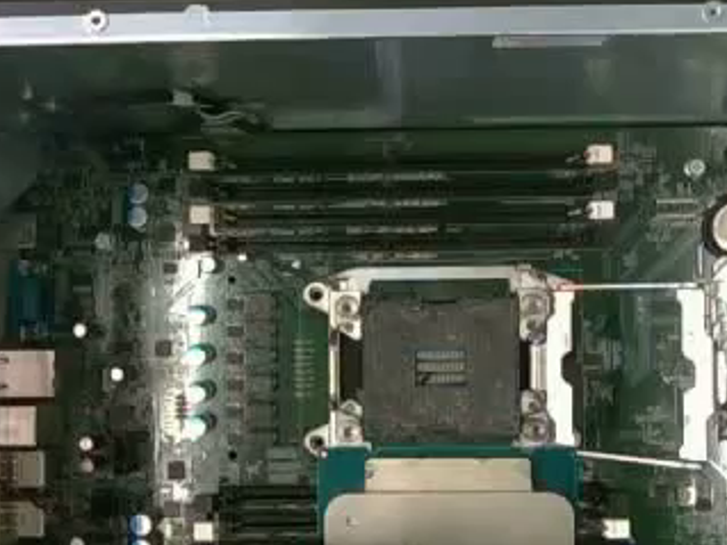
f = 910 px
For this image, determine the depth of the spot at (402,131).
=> The camera is 0.35 m from the spot at (402,131).
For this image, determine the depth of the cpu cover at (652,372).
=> The camera is 0.34 m from the cpu cover at (652,372).
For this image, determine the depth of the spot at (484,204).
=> The camera is 0.34 m from the spot at (484,204).
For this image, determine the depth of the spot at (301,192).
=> The camera is 0.35 m from the spot at (301,192).
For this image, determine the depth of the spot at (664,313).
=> The camera is 0.34 m from the spot at (664,313).
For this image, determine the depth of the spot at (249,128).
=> The camera is 0.35 m from the spot at (249,128).
